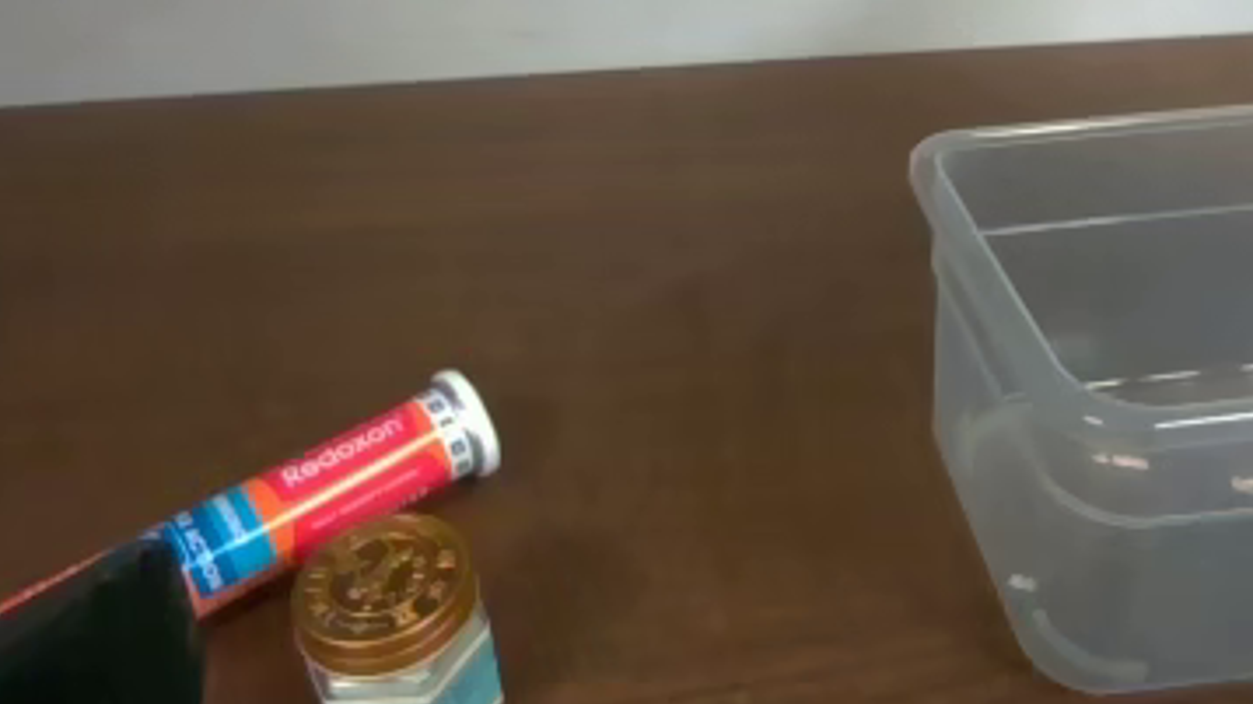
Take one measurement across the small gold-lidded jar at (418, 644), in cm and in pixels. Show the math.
Actual span ≈ 3.8 cm
Opposite edges: (314, 679), (483, 623)
Span in pixels = sqrt((483 - 314)^2 + (679 - 623)^2) = 178 px
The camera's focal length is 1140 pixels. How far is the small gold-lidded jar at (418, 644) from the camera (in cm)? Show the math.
Depth = focal length * actual span / span in pixels = 1140 * 3.8 / 178 = 24.3 cm
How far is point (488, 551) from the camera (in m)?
0.327
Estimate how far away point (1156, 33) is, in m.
0.650
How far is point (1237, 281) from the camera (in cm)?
36.6
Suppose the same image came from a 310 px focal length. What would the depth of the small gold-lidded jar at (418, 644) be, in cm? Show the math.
Depth = focal length * actual span / span in pixels = 310 * 3.8 / 178 = 6.6 cm
